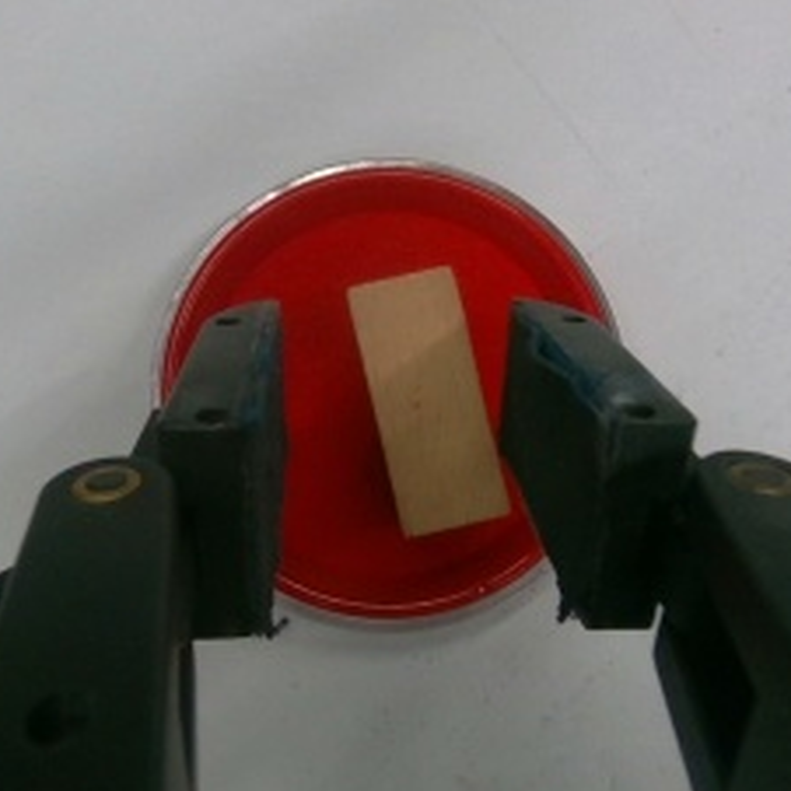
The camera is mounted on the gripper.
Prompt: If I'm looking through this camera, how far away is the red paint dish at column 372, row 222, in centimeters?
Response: Approximately 13.2 centimeters

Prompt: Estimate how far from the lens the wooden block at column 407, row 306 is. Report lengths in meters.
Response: Approximately 0.103 meters

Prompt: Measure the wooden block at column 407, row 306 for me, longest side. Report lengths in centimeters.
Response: Approximately 3.5 centimeters

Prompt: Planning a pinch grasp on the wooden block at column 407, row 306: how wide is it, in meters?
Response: Approximately 0.014 meters

